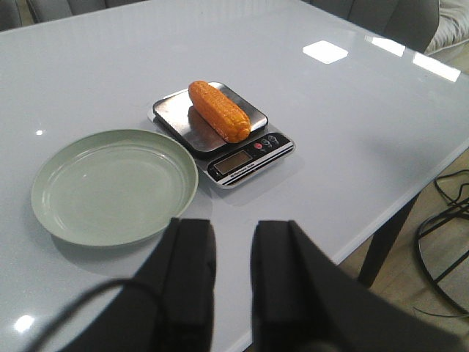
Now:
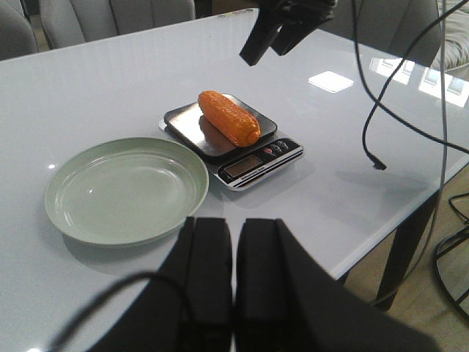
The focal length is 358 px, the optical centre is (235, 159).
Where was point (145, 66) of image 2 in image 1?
[133, 47]
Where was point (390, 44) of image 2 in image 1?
[385, 28]
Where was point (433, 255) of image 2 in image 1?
[415, 235]
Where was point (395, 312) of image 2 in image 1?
[376, 289]
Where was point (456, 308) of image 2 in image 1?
[434, 286]
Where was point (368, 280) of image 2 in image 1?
[351, 258]
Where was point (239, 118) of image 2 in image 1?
[230, 114]
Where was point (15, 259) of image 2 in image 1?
[2, 258]
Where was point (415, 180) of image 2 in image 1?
[403, 177]
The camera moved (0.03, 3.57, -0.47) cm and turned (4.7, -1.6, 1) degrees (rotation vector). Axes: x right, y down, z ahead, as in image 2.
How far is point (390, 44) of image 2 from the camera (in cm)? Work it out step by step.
Match in image 1: (385, 28)
Lens distortion: small
With the camera's turn undone = (385, 28) rotated by (-4.7, 1.6, -1) degrees = (391, 56)
Disparity in y = 56 - 44 = 12 px
Pixels from centre = 56 - 159 = -103 px
Depth = (focal length · move down - pixels from centre · move ahead) / disparity = (358 · 3.57 - (-103) · (-0.47)) / 12 = (1278.06 - 48.41) / 12 = 1229.65 / 12 = 102.5 cm
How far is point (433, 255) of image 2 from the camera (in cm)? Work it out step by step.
Match in image 1: (415, 235)
Lens distortion: small
With the camera's turn undone = (415, 235) rotated by (-4.7, 1.6, -1) degrees = (433, 264)
Disparity in y = 264 - 255 = 9 px, too small to triangulate
Depth ≈ 137.6 cm
